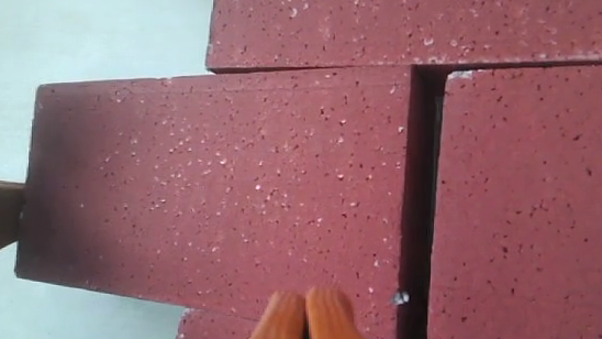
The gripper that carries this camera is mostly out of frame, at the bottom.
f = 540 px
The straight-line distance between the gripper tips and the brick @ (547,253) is 0.13 metres.
